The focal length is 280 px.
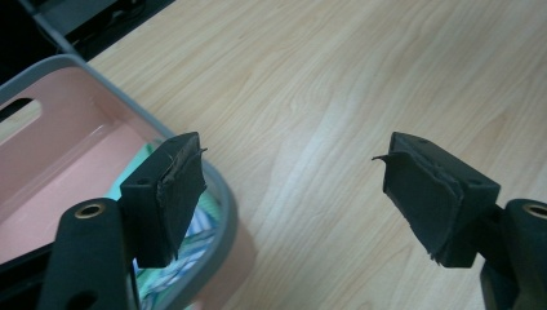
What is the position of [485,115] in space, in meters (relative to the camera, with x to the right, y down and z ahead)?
(0.182, -0.034, 0.238)

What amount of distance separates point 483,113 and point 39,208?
42.5cm

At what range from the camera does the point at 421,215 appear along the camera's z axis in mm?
85

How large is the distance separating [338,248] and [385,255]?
0.032 m

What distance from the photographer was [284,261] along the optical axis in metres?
0.208

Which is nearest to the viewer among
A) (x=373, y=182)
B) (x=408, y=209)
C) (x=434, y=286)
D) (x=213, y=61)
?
(x=408, y=209)

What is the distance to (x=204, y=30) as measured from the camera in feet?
1.306

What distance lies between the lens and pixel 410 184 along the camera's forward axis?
90 mm

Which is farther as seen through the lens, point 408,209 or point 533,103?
point 533,103

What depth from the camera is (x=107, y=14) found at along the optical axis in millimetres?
1836

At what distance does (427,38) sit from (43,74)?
1.281 feet

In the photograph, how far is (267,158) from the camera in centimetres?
26.0

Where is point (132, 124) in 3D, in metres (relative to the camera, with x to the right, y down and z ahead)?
(-0.145, -0.031, 0.285)

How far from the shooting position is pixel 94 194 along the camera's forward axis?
272 mm

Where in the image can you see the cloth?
[183,243]

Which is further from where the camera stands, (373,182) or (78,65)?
(78,65)

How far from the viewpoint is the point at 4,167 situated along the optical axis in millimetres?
273

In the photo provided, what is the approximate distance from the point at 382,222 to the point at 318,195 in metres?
0.053
